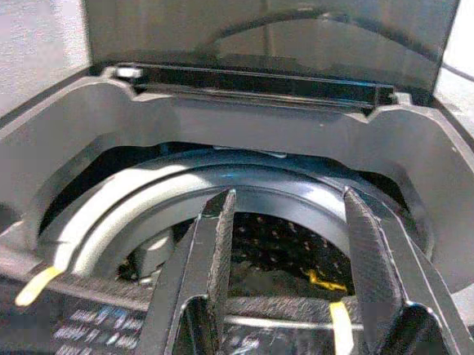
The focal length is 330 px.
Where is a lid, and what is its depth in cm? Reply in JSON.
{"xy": [368, 22], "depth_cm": 35.4}
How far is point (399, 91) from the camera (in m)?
0.383
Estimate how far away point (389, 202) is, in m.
0.404
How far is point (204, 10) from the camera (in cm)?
37.5
